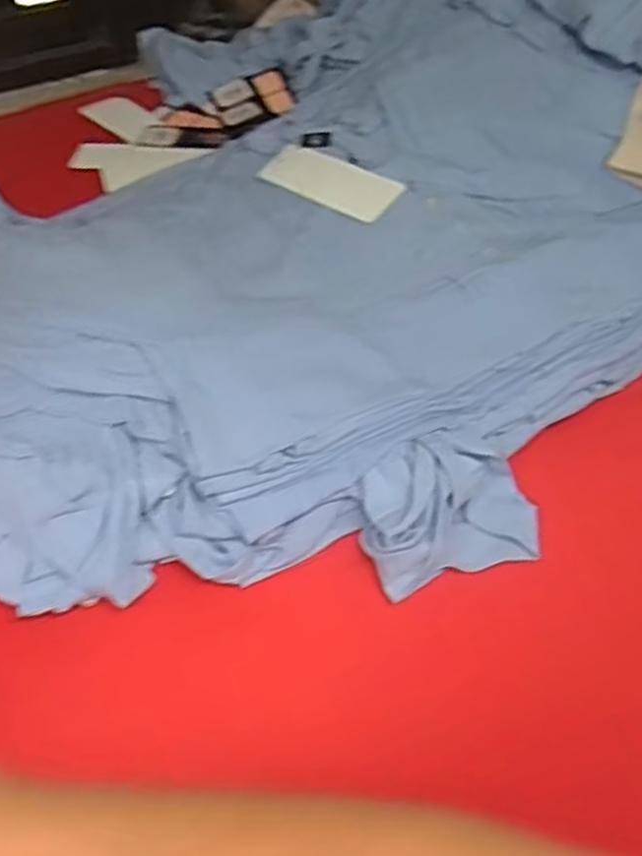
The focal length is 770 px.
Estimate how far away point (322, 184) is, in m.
0.625
